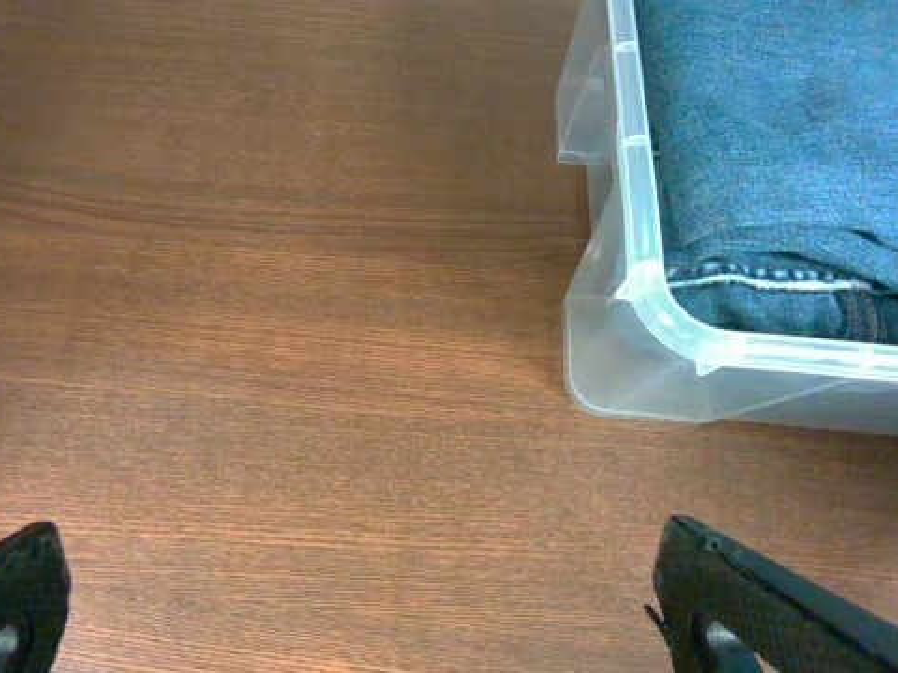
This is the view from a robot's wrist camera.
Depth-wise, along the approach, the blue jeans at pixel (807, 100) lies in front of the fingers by 0.20m.
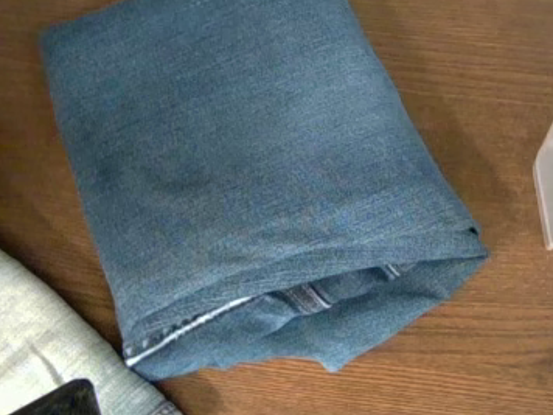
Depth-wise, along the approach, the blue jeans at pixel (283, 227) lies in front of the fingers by 0.16m.
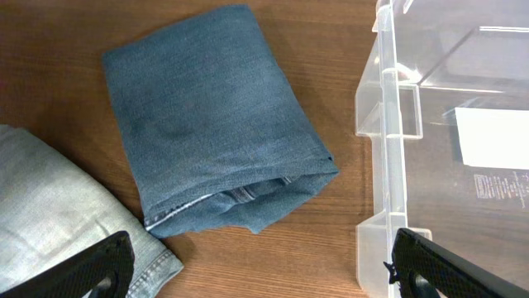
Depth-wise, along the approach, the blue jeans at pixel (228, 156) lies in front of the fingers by 0.16m.
